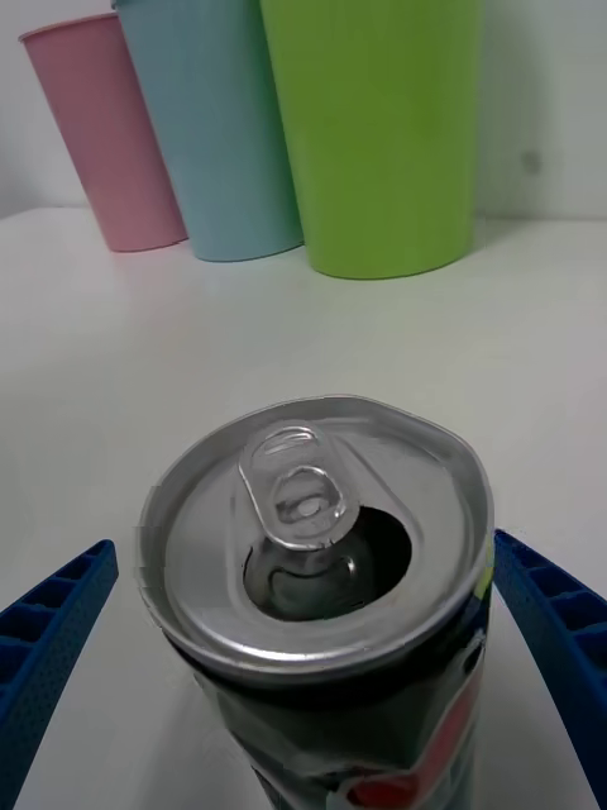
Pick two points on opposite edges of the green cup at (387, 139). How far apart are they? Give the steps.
True size ≈ 13.9 cm
Edges: (287, 139), (473, 139)
Size in the image = 473 − 287 = 186 px
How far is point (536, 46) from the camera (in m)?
0.39
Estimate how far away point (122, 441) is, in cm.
27.6
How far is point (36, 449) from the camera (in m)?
0.28
